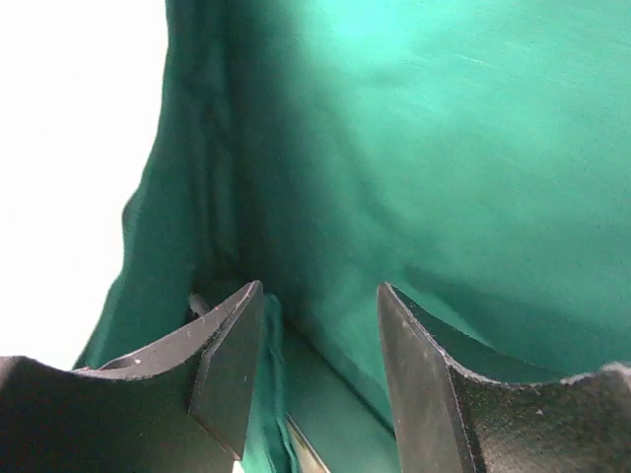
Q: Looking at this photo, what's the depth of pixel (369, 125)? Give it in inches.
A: about 6.2 inches
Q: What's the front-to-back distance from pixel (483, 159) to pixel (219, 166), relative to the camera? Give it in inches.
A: about 6.9 inches
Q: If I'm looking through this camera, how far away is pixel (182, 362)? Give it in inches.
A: about 2.8 inches
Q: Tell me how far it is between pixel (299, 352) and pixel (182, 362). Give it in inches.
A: about 7.5 inches
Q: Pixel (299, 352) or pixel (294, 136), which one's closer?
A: pixel (294, 136)
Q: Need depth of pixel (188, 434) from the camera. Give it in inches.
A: about 2.7 inches
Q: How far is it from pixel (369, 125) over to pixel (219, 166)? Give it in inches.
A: about 6.7 inches
